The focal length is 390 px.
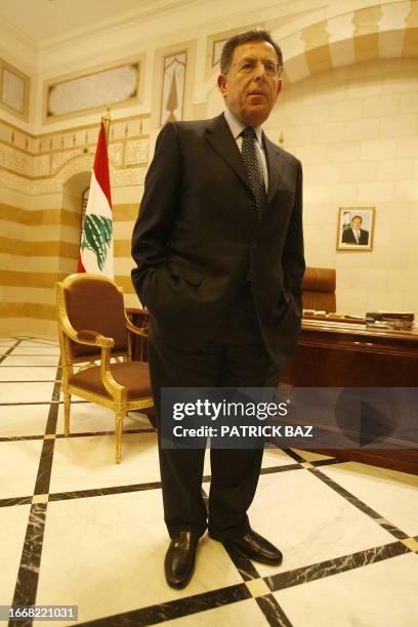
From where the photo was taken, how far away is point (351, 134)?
18.6ft

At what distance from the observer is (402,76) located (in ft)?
17.6

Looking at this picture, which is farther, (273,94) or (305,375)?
(305,375)

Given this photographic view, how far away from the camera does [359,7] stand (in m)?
5.11

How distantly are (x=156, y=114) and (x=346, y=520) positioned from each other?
21.0 ft

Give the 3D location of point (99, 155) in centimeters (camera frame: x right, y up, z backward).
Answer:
(-145, 210, -524)

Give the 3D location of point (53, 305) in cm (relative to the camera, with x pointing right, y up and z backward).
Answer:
(-300, 15, -764)

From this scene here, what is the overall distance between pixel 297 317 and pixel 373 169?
5.10 meters

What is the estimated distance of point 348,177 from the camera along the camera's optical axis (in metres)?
5.68

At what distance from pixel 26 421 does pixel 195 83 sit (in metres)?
5.53

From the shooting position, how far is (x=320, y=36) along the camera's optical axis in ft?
17.6

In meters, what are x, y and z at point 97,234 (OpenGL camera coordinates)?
(-1.43, 1.02, -5.09)

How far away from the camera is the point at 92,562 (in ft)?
4.60

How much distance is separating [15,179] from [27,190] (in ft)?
0.96

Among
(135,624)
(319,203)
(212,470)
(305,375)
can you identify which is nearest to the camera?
(135,624)

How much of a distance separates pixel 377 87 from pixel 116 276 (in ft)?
16.0

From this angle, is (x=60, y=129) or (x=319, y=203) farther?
(x=60, y=129)

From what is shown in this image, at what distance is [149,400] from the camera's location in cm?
243

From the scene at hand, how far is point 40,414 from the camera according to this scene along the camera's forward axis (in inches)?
118

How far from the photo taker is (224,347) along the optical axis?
1.27 meters

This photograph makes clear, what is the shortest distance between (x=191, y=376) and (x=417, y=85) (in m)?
5.93

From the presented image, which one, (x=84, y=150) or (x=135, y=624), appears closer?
(x=135, y=624)

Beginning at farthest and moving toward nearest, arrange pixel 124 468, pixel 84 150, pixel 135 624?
pixel 84 150
pixel 124 468
pixel 135 624
